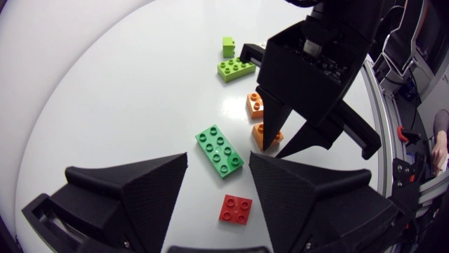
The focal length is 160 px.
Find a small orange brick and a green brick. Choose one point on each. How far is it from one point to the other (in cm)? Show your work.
Small orange brick: pixel (255, 104), depth: about 21.7 cm
Green brick: pixel (223, 157), depth: about 18.4 cm
Difference in the image plane: about 7.9 cm
Depth difference = 21.7 - 18.4 = 3.3 cm
Straight-line distance = sqrt(difference in the image plane^2 + depth difference^2) = sqrt(7.9^2 + 3.3^2) = 8.6 cm
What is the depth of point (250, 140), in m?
0.21
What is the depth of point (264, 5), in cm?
46.6
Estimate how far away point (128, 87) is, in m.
0.28
